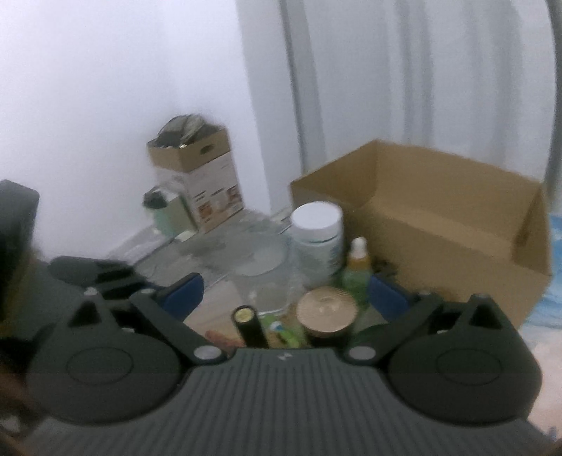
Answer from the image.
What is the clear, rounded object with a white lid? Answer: A jar
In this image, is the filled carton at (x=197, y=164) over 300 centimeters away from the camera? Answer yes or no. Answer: no
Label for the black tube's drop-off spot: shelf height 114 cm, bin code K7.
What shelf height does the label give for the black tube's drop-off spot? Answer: The label gives a shelf height of 114 cm.
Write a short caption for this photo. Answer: Gripper facing assorted household items
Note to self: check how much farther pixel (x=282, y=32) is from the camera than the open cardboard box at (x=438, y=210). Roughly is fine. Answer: Roughly 67 centimeters farther from the camera.
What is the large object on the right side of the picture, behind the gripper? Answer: An open cardboard box
